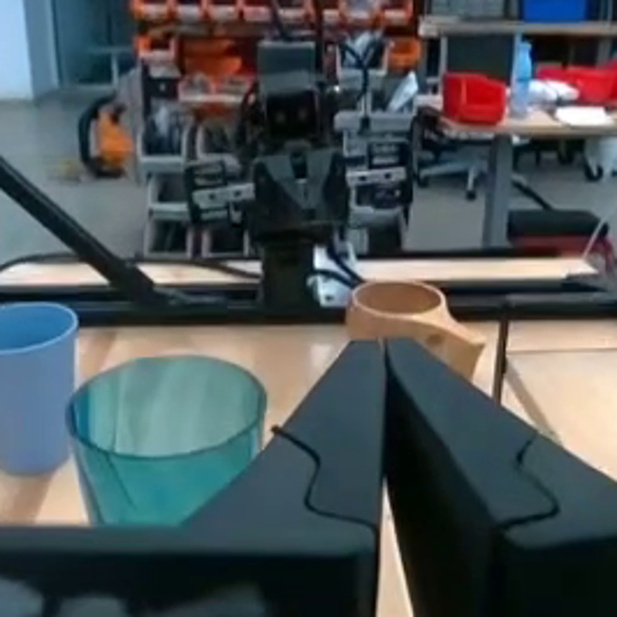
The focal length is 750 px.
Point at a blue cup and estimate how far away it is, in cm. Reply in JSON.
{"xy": [5, 356], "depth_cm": 49.4}
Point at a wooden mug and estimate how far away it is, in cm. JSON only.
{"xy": [397, 309], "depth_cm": 71.2}
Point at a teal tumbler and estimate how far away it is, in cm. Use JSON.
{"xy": [165, 414], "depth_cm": 37.7}
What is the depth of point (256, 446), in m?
0.32
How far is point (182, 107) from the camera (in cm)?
239.4
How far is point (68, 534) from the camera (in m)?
0.04
